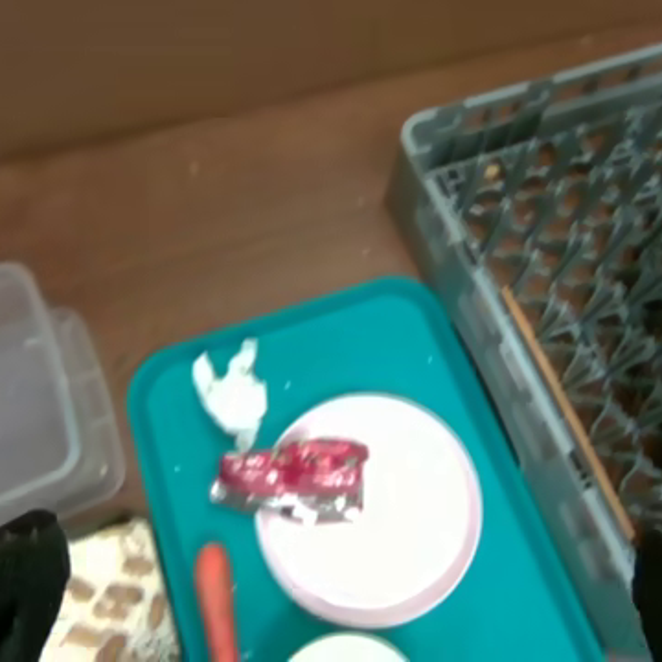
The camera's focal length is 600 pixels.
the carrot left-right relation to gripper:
Left
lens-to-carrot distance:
18 in
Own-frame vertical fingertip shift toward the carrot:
Down
